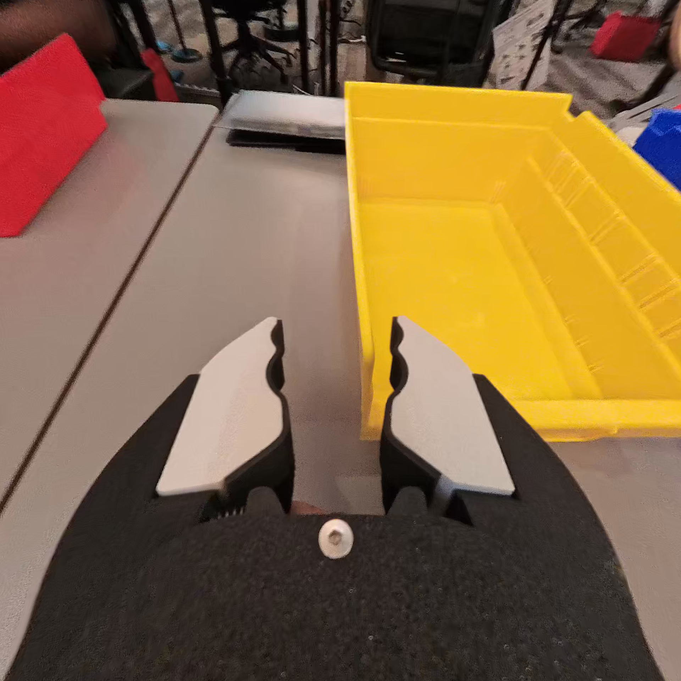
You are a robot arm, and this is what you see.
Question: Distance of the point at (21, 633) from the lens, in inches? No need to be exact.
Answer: 5 inches

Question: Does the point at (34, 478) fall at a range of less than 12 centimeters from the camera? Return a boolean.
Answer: False

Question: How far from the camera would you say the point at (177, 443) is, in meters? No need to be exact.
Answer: 0.07 meters

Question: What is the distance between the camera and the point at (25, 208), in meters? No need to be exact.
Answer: 0.31 meters

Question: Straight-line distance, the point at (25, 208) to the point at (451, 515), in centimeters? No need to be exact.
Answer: 48 centimeters

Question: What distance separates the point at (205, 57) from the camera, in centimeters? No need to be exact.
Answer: 244 centimeters

